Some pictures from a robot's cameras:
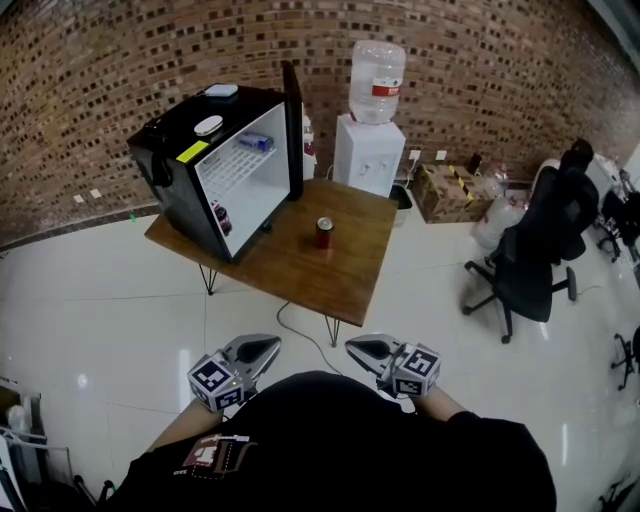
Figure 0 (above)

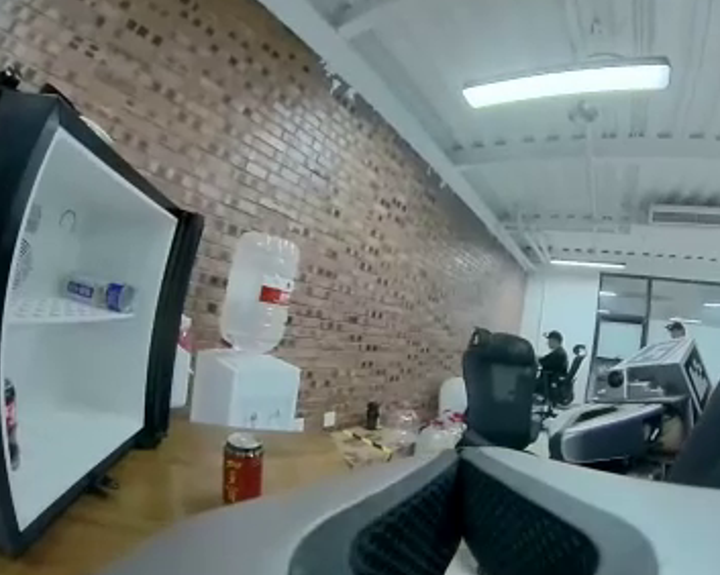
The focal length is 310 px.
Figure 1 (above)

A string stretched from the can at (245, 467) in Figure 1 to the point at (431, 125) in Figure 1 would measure 9 ft.
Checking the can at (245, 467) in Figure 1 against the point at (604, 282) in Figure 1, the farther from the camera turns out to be the point at (604, 282) in Figure 1.
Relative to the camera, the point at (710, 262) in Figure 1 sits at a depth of 9 ft.
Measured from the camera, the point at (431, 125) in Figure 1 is 8 ft away.
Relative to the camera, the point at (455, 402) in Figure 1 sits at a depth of 9 ft.
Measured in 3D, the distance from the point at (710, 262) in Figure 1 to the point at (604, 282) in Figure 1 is 6 ft.
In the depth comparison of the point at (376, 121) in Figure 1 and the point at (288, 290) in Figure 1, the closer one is the point at (288, 290) in Figure 1.
